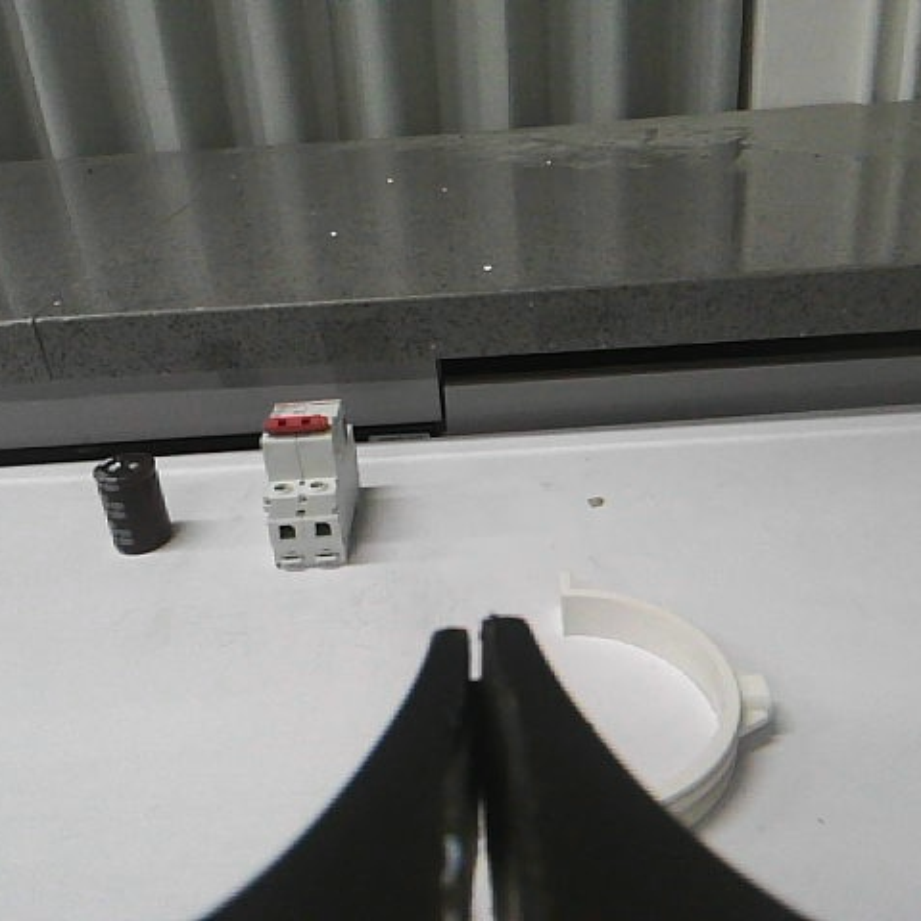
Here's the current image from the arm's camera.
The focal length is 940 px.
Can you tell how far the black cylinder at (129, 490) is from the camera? Roughly 48.0 cm.
